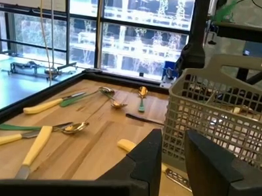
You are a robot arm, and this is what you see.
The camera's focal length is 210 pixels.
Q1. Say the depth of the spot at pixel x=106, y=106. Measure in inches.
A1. 24.0 inches from the camera.

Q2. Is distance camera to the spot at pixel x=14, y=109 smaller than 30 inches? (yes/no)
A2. Yes

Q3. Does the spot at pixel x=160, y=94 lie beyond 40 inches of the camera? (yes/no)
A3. No

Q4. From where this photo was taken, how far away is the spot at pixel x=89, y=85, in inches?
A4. Roughly 30.0 inches.

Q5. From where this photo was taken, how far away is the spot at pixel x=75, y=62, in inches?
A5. 144.2 inches or so.

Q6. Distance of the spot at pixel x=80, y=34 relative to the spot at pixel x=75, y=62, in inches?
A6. Close to 18.1 inches.

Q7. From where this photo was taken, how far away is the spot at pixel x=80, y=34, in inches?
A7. That's 138.8 inches.

